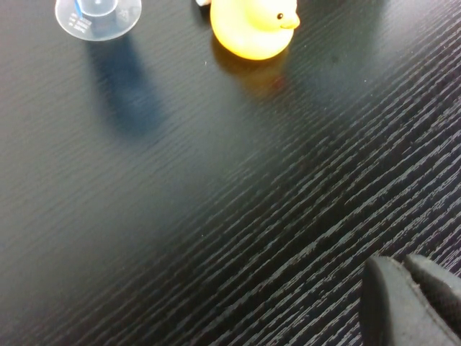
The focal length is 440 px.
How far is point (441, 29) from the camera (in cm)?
27.4
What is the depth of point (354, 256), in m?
0.205
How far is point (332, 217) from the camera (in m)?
0.213
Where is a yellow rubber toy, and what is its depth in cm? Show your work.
Position in the image: (255, 29)
Edge pixels: (213, 30), (293, 30)
Size in the image = 293 − 213 = 80 px
Physical size ≈ 4.4 cm
Distance = focal length × physical size / size in the image = 440 × 4.4 / 80 = 24.2 cm
